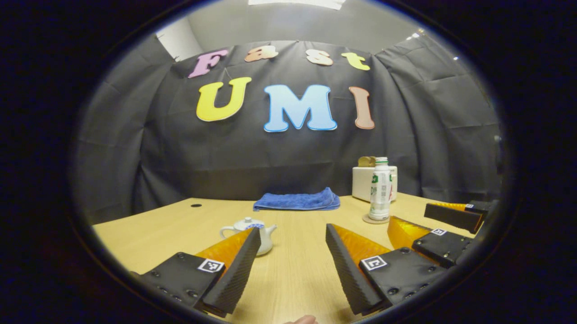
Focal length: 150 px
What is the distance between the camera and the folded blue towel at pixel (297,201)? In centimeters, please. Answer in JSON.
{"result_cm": 58}
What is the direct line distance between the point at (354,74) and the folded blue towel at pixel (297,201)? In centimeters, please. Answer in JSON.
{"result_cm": 99}
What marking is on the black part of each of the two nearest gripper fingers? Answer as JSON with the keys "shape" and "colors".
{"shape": "square", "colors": ["black", "white"]}
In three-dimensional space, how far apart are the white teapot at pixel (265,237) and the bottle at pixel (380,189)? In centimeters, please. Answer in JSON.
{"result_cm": 33}
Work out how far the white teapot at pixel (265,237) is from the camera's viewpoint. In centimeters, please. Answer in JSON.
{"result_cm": 25}
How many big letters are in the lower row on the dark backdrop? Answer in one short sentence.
There are three letters in the lower row.
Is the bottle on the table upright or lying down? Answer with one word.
Upright
